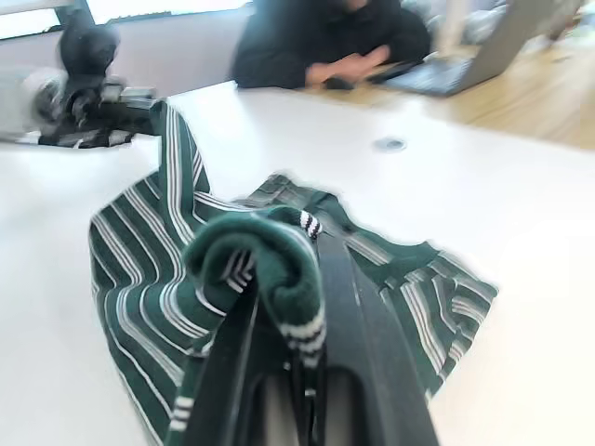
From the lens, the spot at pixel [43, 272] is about 298 millimetres away.
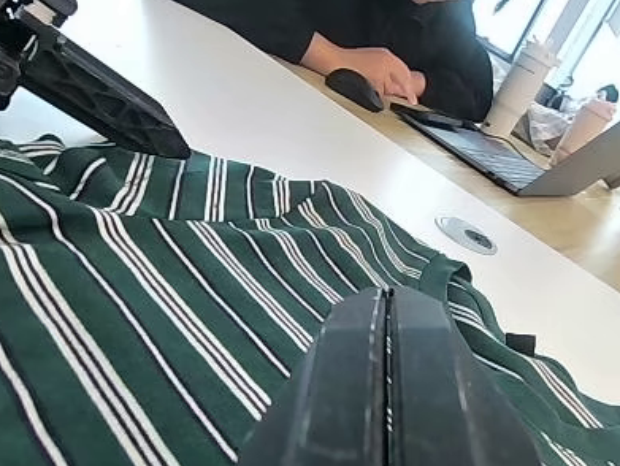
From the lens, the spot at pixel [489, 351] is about 234 millimetres away.
